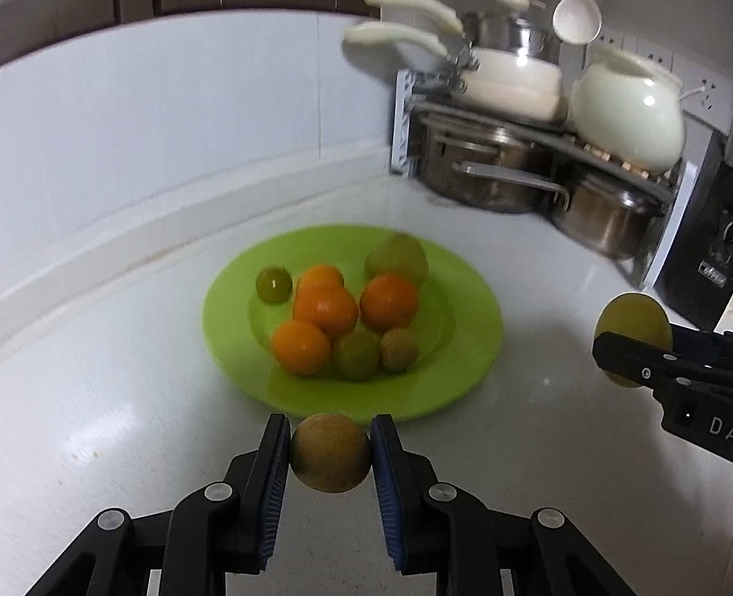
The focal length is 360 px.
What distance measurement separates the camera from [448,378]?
8.46 inches

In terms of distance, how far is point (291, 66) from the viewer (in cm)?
35.7

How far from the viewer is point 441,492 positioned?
73 mm

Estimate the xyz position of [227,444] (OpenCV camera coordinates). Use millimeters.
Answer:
(-78, 83, 184)

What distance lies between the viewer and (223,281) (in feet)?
0.894

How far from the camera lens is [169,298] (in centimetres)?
28.5

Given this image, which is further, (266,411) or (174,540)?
(266,411)

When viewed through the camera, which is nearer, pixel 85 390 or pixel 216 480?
pixel 216 480

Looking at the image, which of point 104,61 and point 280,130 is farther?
point 280,130

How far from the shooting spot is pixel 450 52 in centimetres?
40.7

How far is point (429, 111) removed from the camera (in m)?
0.442

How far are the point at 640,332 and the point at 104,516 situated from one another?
219 mm

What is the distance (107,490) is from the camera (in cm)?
14.5

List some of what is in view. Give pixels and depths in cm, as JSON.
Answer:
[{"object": "desk", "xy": [39, 404], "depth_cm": 17.9}, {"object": "small brown fruit", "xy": [329, 452], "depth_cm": 10.3}]

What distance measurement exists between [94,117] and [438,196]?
16.88 inches

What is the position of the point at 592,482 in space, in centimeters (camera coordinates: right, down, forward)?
(14.4, 10.8, 17.2)

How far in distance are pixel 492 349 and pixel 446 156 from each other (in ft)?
1.003

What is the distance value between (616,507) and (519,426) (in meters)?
0.089
